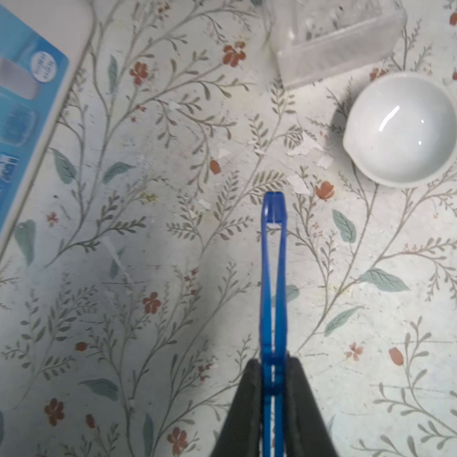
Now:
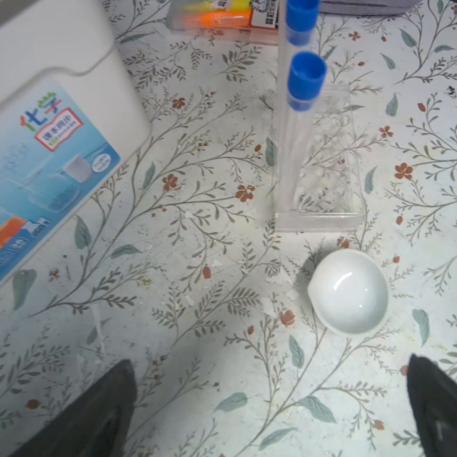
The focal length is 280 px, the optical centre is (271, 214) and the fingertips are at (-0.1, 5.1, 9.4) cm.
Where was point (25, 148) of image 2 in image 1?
out of view
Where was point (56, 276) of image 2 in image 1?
[54, 220]
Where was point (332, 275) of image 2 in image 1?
[372, 119]
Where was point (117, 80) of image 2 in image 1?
out of view
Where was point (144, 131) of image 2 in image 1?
[85, 14]
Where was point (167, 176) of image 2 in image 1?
[133, 67]
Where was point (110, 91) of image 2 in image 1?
out of view
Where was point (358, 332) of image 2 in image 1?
[421, 177]
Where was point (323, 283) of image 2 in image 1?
[363, 132]
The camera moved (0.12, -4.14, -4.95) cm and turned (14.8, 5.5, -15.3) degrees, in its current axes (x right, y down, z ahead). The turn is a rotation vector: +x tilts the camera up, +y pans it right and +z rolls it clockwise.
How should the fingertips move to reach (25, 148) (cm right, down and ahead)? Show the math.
Match in image 1: out of view, so can't triangulate
Depth by eye ≈ 18.4 cm
Right of the camera ≈ -16.3 cm
Down from the camera ≈ -4.1 cm
Offset = (right, down, depth) - fingertips = (-16.3, -4.1, 18.4) - (-0.1, 5.1, 9.4) = (-16.2, -9.2, 9.0) cm
Between the fingers? no
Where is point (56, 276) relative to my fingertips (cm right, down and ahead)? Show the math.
Match in image 1: (54, 220)
Lens distortion: small
Corrected for the turn = (54, 220) rotated by (-14.8, -5.5, 15.3) degrees = (1, 229)
Shift in x = 1 - 56 = -55 px
Pixels from centre = 1 - 271 = -270 px
Depth = (focal length * move right - pixels from centre * move ahead) / shift = (280 * 0.12 - (-270) * (-4.95)) / (-55) = (33.6 - 1336.5) / (-55) = -1302.9 / (-55) = 23.7 cm
Right of the camera ≈ -18.4 cm
Down from the camera ≈ 4.9 cm
Offset = (right, down, depth) - fingertips = (-18.4, 4.9, 23.7) - (-0.1, 5.1, 9.4) = (-18.3, -0.2, 14.3) cm
Between the fingers? no
